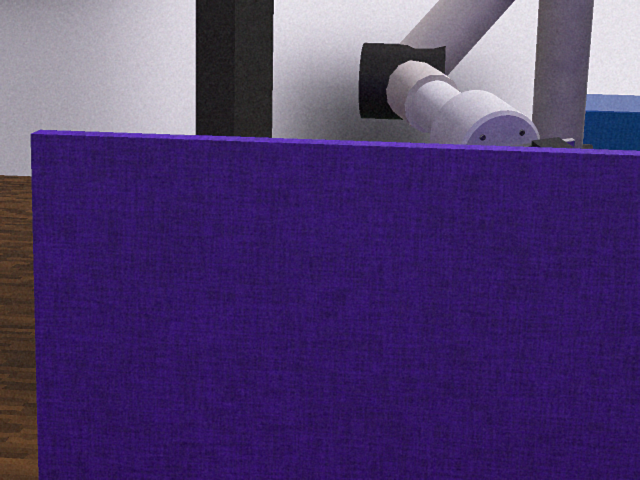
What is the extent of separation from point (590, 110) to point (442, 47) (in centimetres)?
328.7

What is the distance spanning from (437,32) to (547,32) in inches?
6.38

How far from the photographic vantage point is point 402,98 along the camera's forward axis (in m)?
1.229

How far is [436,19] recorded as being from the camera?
1.280 m

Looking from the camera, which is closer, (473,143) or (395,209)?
(395,209)

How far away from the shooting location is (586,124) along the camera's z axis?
4469 millimetres

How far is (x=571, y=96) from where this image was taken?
141.4 cm

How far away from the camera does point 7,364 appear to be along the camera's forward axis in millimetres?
3470

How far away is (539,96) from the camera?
1427mm

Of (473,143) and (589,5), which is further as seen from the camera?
(589,5)

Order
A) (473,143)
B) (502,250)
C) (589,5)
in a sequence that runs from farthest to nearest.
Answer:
1. (589,5)
2. (473,143)
3. (502,250)

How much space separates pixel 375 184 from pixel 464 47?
1.491 feet

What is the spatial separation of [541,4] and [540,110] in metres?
0.114

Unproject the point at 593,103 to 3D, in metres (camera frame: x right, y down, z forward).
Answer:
(0.914, -0.456, 4.662)

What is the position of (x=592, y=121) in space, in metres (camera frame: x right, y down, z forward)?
(0.872, -0.379, 4.465)

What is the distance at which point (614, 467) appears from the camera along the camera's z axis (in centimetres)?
88.5

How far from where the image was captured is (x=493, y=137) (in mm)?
1102

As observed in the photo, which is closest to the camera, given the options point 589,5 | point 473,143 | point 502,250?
point 502,250

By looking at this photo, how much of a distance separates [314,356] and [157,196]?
0.467ft

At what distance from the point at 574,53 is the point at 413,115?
0.250 meters

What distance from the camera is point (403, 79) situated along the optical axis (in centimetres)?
123.8

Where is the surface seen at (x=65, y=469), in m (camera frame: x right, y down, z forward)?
(-0.169, 0.152, 0.926)

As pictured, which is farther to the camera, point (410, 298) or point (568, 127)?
point (568, 127)
